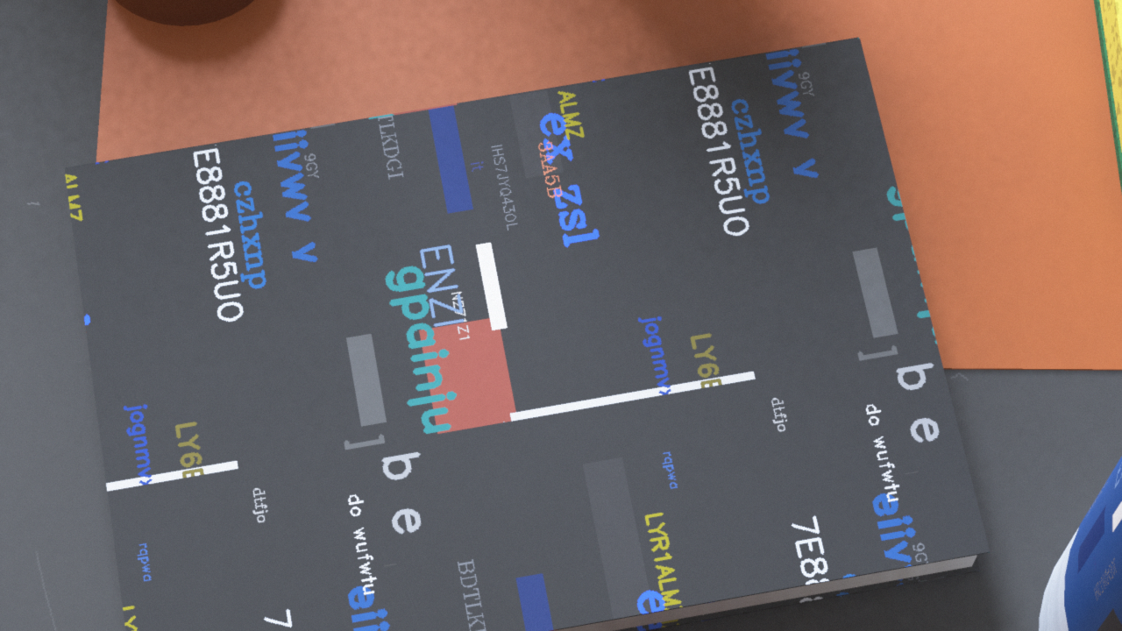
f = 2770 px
**Question:** What's the length of the vector from pixel (350, 622) to pixel (724, 217)?
A: 9.7 centimeters B: 15.6 centimeters
**Answer:** B

**Question:** From where this photo was taken, how far away is pixel (724, 217)?
A: 28.9 centimeters B: 128.1 centimeters C: 47.5 centimeters D: 78.0 centimeters
**Answer:** D

**Question:** Depth estimate for pixel (818, 248), please.
A: 253.3 centimeters B: 115.2 centimeters C: 170.8 centimeters D: 77.6 centimeters
**Answer:** D

**Question:** So how far away from us is the book seen at (524, 362) in this picture?
A: 38.6 centimeters B: 54.3 centimeters C: 76.3 centimeters
**Answer:** C

**Question:** Tell me the distance from the viewpoint to pixel (752, 175).
A: 116.7 centimeters B: 78.5 centimeters
**Answer:** B

**Question:** Camera distance of pixel (768, 385)?
A: 76.1 centimeters B: 110.0 centimeters
**Answer:** A

